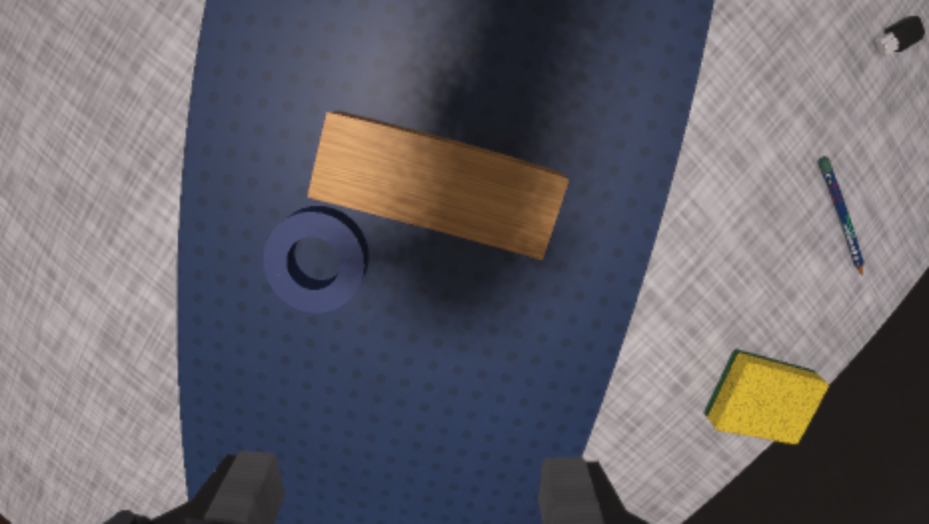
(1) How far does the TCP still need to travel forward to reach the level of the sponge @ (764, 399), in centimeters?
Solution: 20.9 centimeters
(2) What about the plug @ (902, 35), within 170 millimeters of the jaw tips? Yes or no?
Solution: No
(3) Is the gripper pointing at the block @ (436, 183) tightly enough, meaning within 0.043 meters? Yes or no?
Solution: Yes
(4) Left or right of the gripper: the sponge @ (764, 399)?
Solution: Right
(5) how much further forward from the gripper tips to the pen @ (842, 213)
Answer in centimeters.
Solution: 22.9 centimeters
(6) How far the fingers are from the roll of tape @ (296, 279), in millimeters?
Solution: 233 millimeters
